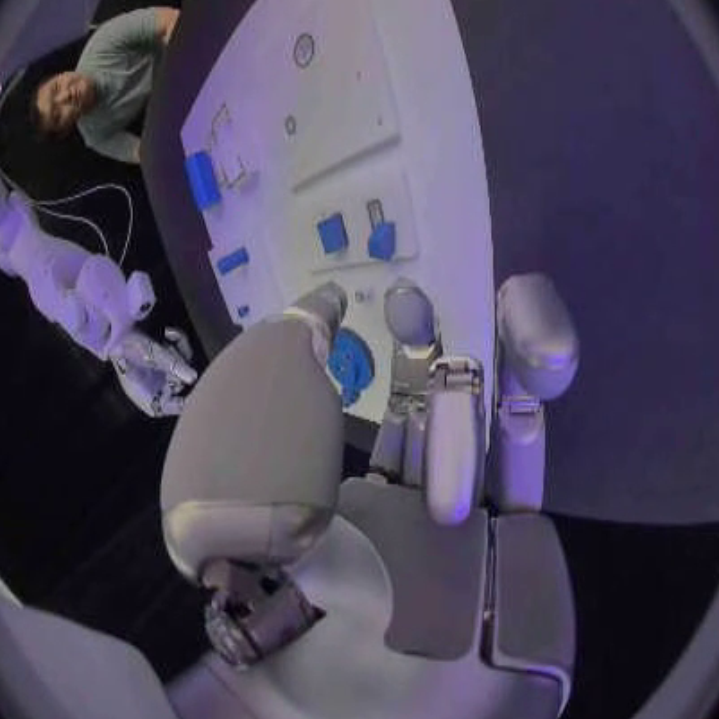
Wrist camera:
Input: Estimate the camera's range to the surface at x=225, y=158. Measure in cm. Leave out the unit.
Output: 19.9
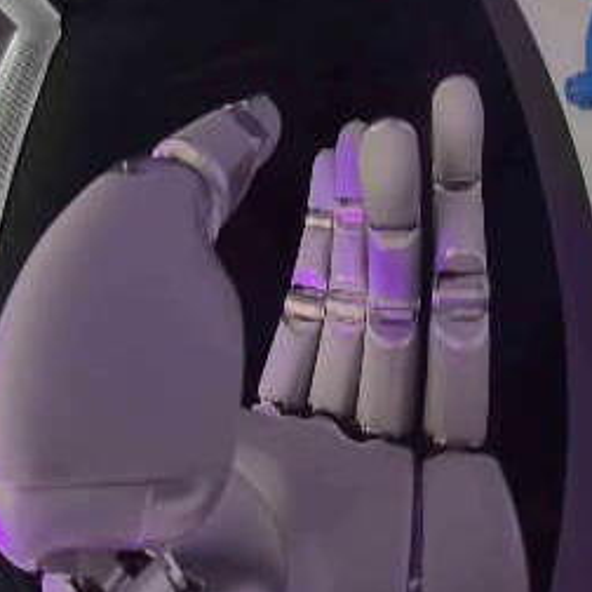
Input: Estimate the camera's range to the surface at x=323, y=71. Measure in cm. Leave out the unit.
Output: 63.6
